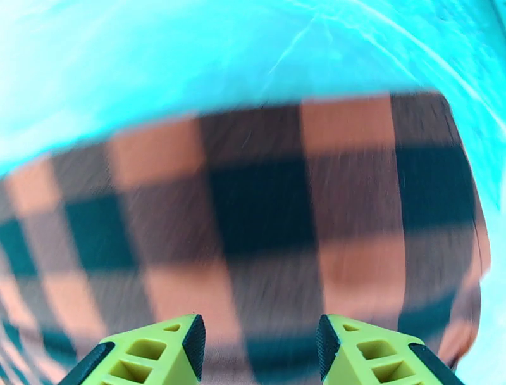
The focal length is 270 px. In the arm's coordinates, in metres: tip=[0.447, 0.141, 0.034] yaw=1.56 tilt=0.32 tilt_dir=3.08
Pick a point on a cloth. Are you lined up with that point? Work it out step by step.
Cloth: pixel (260, 221)
Where the gripper would land: (264, 294)
Error right in the picture ~ -0.001 m
Error up in the picture ~ 0.035 m
Picture right, in the arm's axes = (cos(yaw), sin(yaw)) = (cos(1.56), sin(1.56)) = (0.011, 1.000)
Picture up, in the arm's axes = (-sin(yaw), cos(yaw)) = (-1.000, 0.011)
Move = error right * picture right + error up * picture up = -0.001 * (0.011, 1.000) + 0.035 * (-1.000, 0.011) = (-0.035, -0.001) m
Goal = tip + move = (0.447, 0.141) + (-0.035, -0.001) = (0.412, 0.140) m
Distance to move = sqrt((-0.035)**2 + (-0.001)**2) = 0.035 m
Lined up (within 0.02 m)? 0.035 >= 0.02, so no
